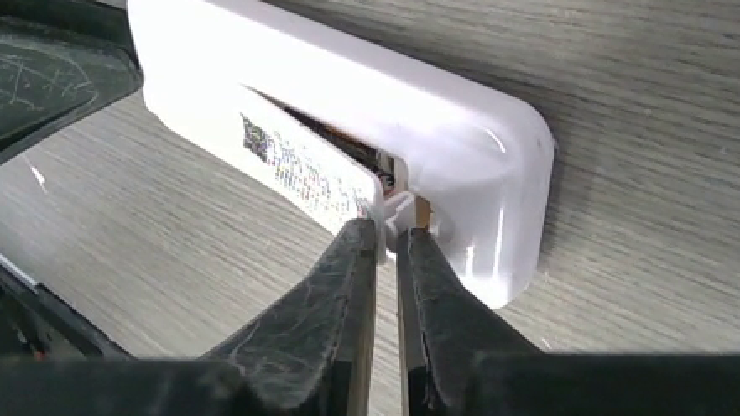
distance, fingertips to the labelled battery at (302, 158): 3.0 cm
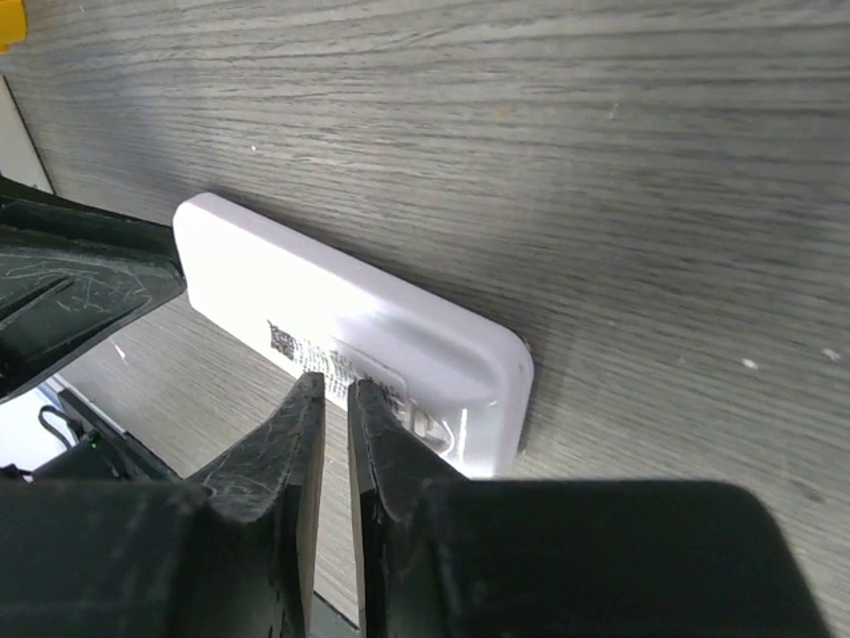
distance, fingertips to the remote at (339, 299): 2.2 cm
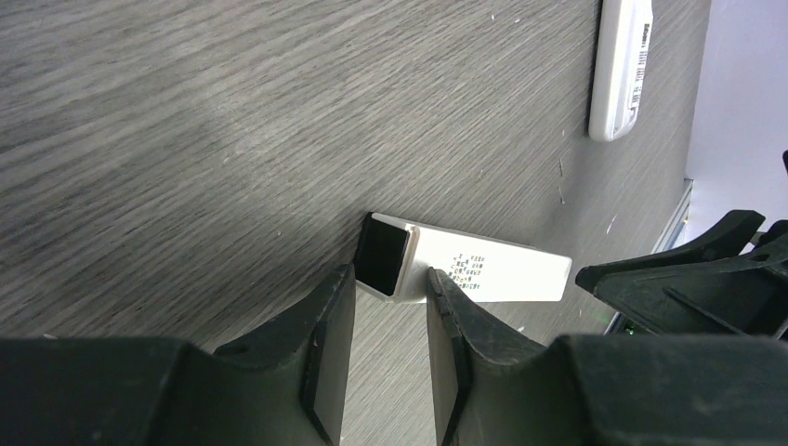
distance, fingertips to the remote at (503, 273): 7.1 cm
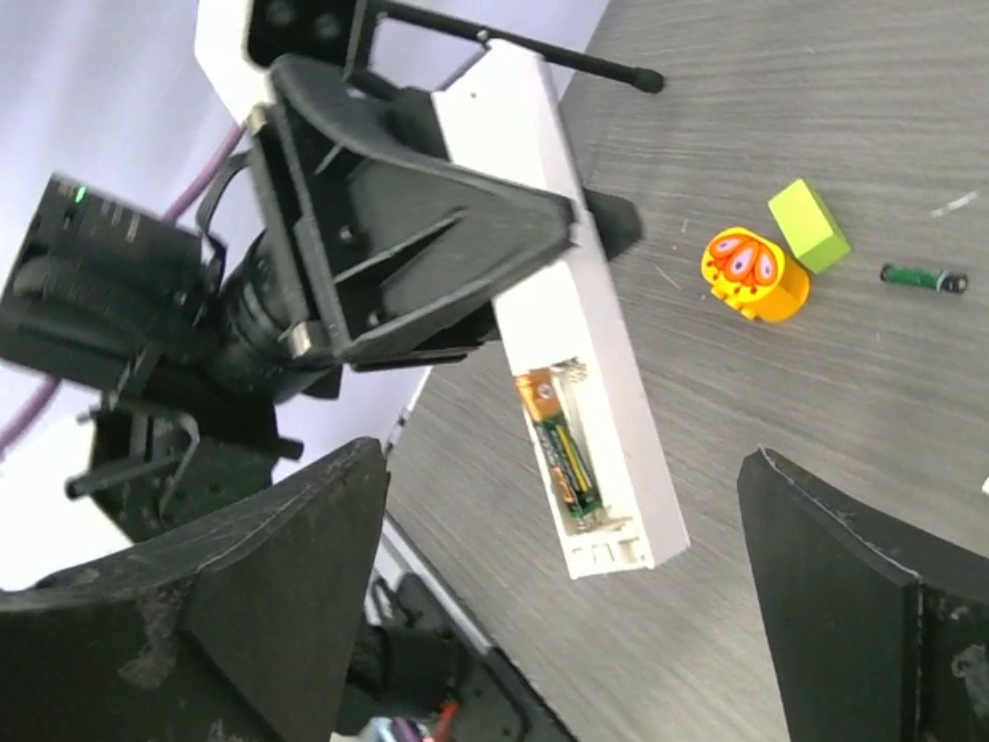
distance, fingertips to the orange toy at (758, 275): 29.0 cm
